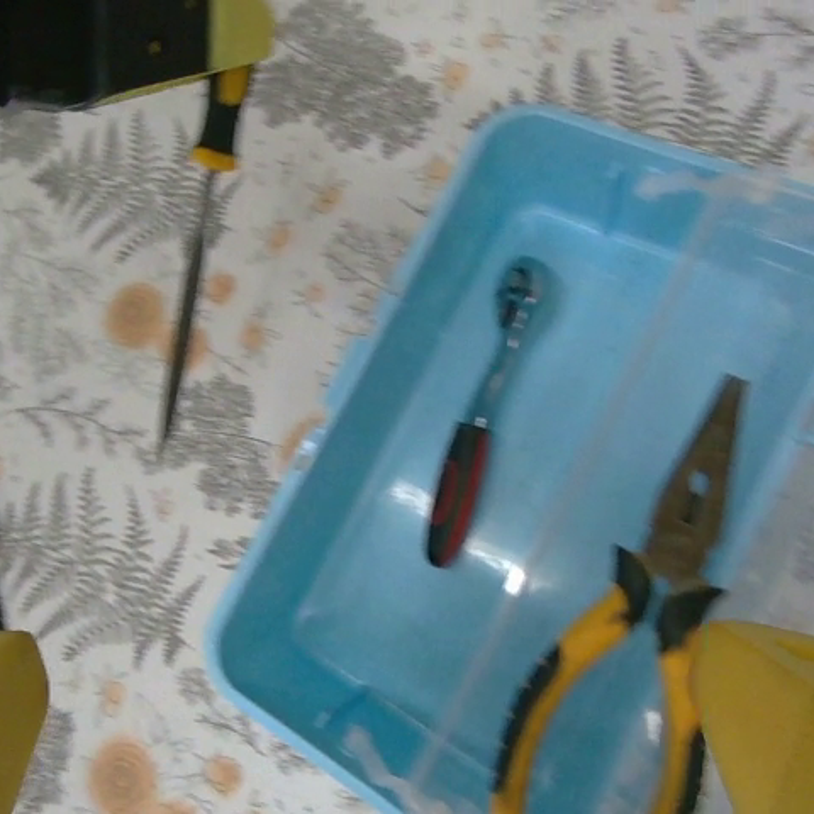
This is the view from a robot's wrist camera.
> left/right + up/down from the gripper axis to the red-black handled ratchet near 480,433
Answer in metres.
right 0.054 meters / down 0.066 meters
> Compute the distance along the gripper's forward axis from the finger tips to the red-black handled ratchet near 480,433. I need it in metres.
0.196 meters
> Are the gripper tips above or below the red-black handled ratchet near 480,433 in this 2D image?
below
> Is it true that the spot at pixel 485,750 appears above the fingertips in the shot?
no
